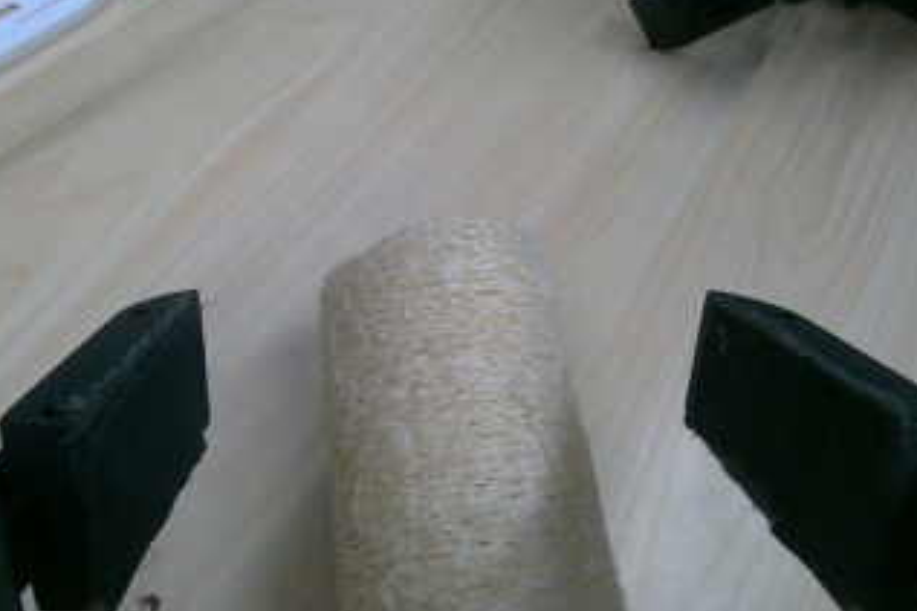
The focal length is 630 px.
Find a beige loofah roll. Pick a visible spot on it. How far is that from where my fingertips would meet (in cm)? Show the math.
Where the fingertips would meet: at (447, 328), depth: about 11.4 cm
Beige loofah roll: at (472, 551), depth: about 9.2 cm
Ahead = object depth - fingertip depth = 9.2 - 11.4 = -2.2 cm
Right of the fingertips: about 0.2 cm
Down from the fingertips: about 3.1 cm
Total distance = sqrt(ahead^2 + right^2 + down^2) = sqrt((-2.2)^2 + 0.2^2 + 3.1^2) = 3.8 cm
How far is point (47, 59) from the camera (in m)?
0.196
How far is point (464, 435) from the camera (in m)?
0.100
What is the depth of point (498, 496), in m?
0.095
